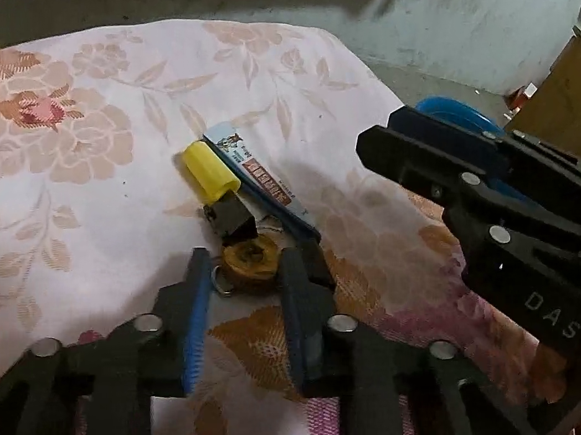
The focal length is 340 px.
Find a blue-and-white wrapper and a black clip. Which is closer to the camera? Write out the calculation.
Blue-and-white wrapper: at (267, 184), depth ≈ 16.7 cm
Black clip: at (230, 217), depth ≈ 13.7 cm
Depths: 13.7 < 16.7
Answer: black clip
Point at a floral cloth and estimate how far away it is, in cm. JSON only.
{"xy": [45, 187], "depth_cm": 12.9}
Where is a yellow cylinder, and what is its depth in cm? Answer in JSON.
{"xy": [208, 173], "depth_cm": 15.6}
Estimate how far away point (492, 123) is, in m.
0.40
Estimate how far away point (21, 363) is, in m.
0.06
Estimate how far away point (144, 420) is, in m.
0.05
